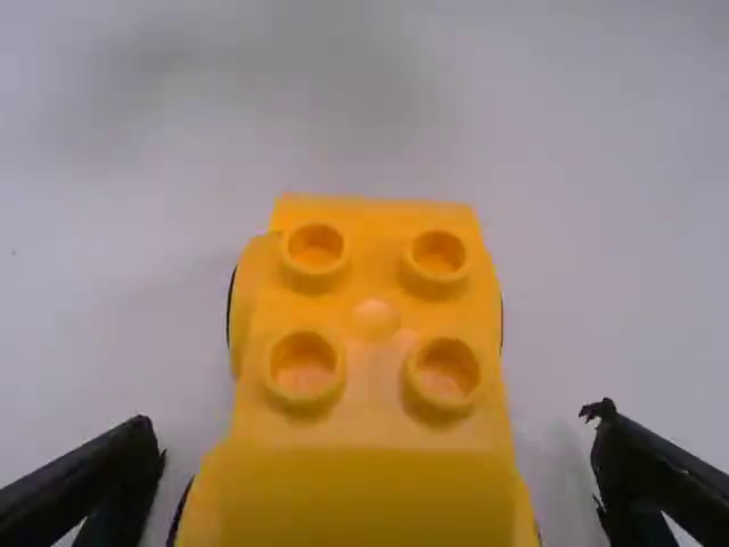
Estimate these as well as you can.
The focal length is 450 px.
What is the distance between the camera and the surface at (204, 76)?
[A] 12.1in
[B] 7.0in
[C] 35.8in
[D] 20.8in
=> [B] 7.0in
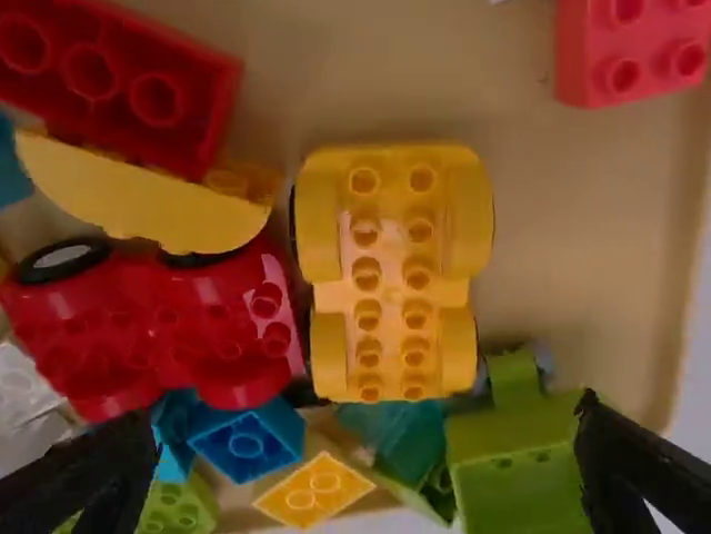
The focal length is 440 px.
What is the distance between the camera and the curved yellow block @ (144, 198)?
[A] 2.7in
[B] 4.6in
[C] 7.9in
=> [B] 4.6in
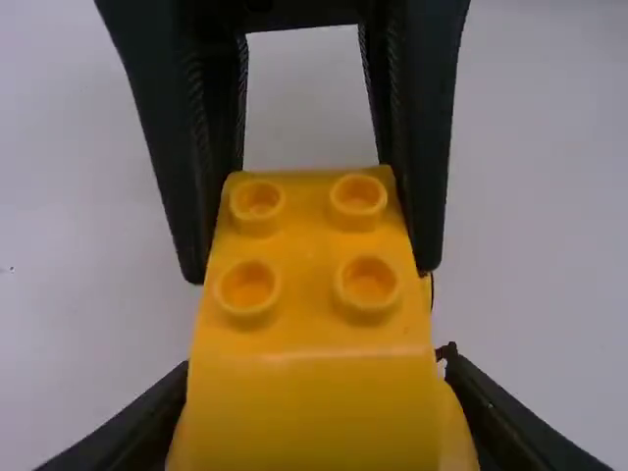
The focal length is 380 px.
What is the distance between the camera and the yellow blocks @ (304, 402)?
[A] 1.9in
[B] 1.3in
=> [A] 1.9in
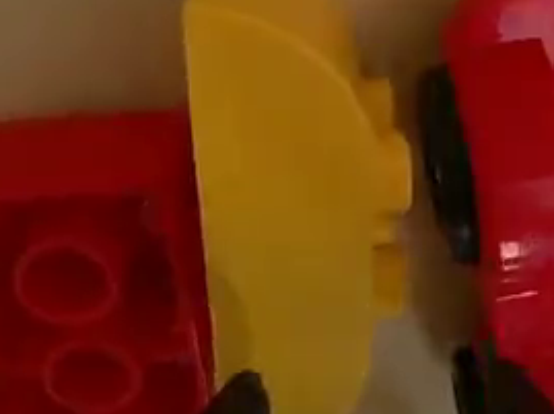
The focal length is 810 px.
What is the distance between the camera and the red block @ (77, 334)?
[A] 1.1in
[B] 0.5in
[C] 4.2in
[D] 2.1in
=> [C] 4.2in
